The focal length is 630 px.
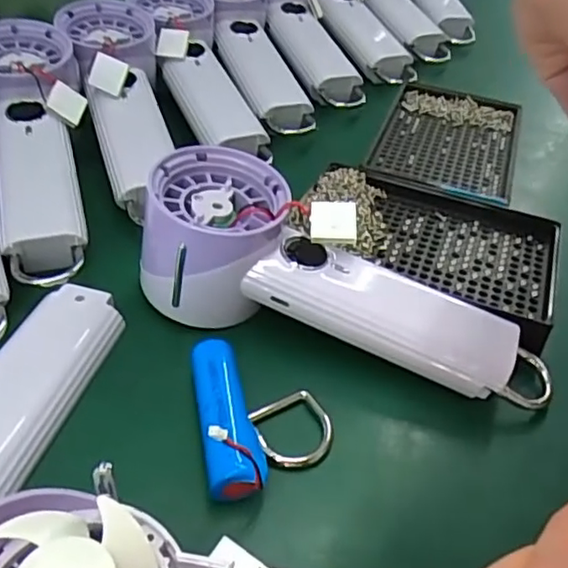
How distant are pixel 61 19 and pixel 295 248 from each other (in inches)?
9.75

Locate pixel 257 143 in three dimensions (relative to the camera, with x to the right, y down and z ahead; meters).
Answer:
(-0.017, -0.088, 0.395)

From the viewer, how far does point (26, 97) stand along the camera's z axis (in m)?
0.359

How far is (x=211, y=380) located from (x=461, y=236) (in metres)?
0.171

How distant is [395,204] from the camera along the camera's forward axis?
1.201ft

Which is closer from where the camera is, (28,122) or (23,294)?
(23,294)

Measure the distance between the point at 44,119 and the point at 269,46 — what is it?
0.650 ft

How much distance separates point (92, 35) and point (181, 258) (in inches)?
8.98

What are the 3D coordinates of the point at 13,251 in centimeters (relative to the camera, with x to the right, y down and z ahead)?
(-12.8, -1.6, 30.1)

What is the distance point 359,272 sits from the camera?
28.2 cm

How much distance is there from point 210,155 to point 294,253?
0.061 m

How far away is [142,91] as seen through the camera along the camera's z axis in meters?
0.401

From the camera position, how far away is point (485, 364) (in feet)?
0.860

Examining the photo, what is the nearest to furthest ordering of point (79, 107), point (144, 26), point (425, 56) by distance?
point (79, 107)
point (144, 26)
point (425, 56)

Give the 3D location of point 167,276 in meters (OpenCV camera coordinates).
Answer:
(-0.051, -0.003, 0.279)

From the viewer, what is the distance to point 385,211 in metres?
0.359

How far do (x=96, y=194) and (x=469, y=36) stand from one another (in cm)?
43.8

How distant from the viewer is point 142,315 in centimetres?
29.8

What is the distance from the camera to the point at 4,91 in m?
0.353

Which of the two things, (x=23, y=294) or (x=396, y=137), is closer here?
(x=23, y=294)

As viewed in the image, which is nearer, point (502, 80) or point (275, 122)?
point (275, 122)

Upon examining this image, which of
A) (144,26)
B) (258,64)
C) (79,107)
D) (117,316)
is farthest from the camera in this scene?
(258,64)

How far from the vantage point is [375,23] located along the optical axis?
21.46 inches
